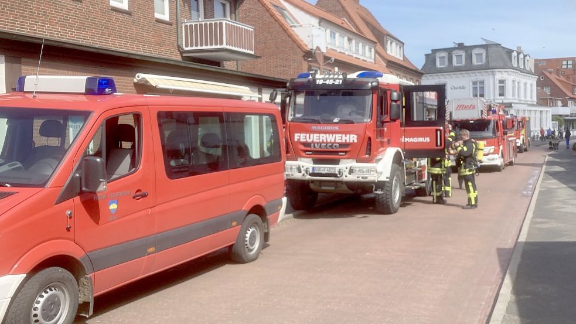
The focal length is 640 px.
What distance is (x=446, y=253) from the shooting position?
9023 mm

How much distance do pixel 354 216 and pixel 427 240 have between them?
10.5ft

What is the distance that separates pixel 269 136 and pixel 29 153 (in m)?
4.00

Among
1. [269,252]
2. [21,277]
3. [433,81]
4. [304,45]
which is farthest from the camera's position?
[433,81]

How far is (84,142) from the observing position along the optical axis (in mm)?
5660

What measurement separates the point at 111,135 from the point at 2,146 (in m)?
0.97

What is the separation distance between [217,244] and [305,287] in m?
1.26

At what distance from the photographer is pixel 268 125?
910 centimetres

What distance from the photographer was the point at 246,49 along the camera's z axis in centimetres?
2308

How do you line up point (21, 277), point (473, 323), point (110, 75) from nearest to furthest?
point (21, 277), point (473, 323), point (110, 75)

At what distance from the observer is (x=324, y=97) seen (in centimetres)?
1323

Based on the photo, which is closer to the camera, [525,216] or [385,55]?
[525,216]

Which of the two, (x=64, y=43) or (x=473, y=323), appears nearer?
(x=473, y=323)

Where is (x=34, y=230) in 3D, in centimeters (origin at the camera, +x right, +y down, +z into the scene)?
(-202, 54, 508)

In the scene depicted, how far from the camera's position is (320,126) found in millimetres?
12969

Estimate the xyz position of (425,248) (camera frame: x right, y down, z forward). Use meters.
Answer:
(2.03, 1.27, 9.45)

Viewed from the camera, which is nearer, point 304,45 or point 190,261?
point 190,261

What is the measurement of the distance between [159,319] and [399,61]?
4910 cm

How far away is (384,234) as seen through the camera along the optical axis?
10758 mm

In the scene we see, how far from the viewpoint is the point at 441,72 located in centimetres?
7256

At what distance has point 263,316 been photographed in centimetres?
608

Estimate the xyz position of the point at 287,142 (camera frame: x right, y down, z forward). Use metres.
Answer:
(-0.01, -0.41, 13.28)

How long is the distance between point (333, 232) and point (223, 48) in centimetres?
1176
